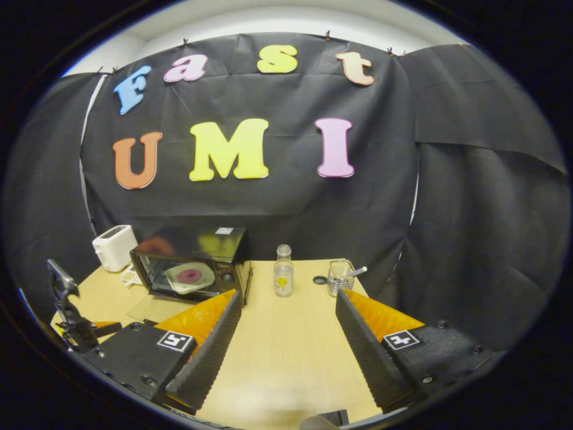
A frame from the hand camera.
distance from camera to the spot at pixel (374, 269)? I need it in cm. 93.8 centimetres
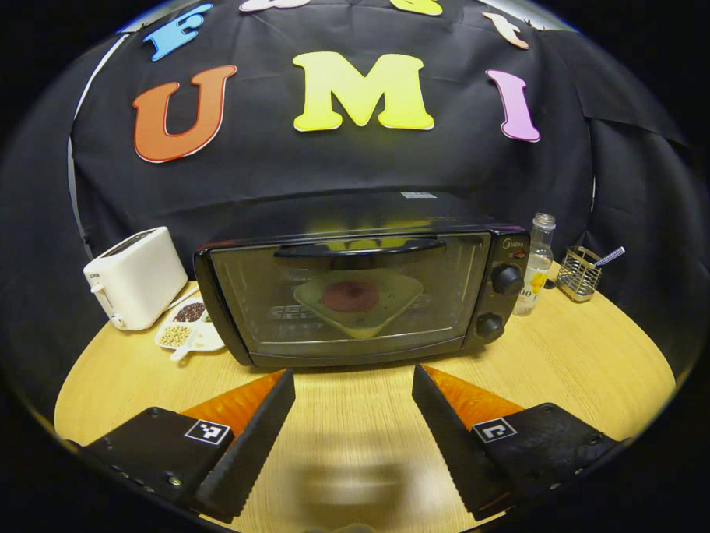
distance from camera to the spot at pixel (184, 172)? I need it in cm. 43.8 centimetres
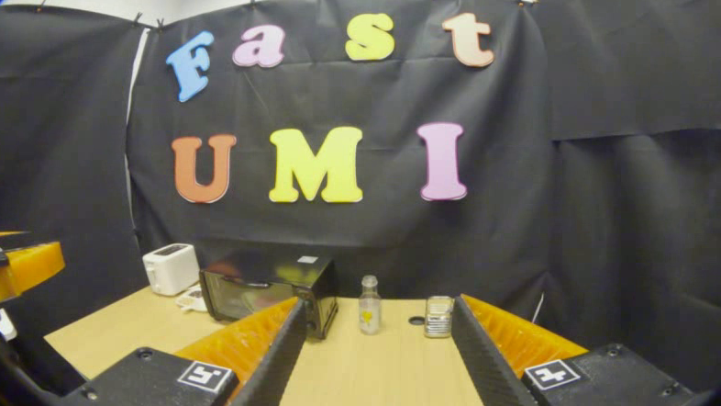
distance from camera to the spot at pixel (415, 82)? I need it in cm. 98.5 centimetres
